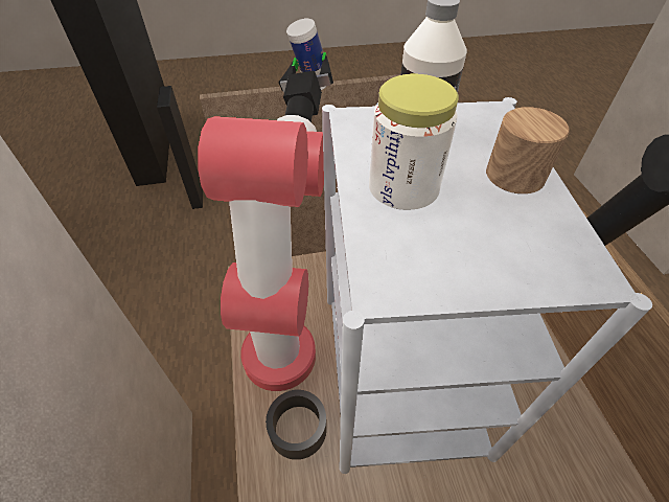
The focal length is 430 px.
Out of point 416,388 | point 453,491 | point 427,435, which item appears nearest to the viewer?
point 416,388

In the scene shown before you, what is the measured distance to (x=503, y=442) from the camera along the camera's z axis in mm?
631

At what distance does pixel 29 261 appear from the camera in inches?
26.69

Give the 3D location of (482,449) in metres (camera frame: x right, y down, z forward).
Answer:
(0.242, 0.324, 0.695)

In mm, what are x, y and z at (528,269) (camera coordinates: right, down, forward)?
(174, 16, 380)

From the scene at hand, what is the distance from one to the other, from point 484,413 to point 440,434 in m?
0.151

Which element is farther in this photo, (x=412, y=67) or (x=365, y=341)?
(x=365, y=341)

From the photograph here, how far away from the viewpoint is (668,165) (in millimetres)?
416

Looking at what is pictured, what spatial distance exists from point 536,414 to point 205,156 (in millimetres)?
514

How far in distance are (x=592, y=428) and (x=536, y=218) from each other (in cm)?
51.0

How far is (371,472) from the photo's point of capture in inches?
26.82

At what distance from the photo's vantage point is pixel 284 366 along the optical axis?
2.496 ft

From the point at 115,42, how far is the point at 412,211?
1941 millimetres

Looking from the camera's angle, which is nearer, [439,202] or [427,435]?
[439,202]

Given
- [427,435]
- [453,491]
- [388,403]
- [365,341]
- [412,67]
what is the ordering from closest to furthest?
[412,67]
[365,341]
[388,403]
[453,491]
[427,435]

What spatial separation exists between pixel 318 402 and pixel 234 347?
21.5cm

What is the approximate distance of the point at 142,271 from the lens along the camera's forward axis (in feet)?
6.396

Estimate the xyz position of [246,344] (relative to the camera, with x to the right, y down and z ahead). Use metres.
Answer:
(-0.165, 0.174, 0.792)

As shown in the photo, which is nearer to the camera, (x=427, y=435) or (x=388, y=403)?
(x=388, y=403)

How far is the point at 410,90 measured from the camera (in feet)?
1.210

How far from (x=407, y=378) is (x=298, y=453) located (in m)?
0.300

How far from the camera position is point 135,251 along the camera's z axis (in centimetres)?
202.9

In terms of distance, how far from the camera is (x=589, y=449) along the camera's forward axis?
70.3cm
